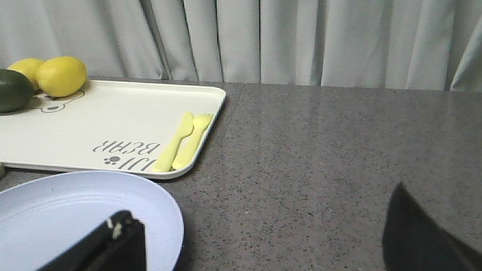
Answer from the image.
- What's the remaining forward stroke to the plate near <49, 213>? (Unit: cm) Leave out the unit.
= 25
- What lateral correction lines the TCP up with the plate near <49, 213>? (Unit: cm) Leave out the unit. Positive means right.
= -22
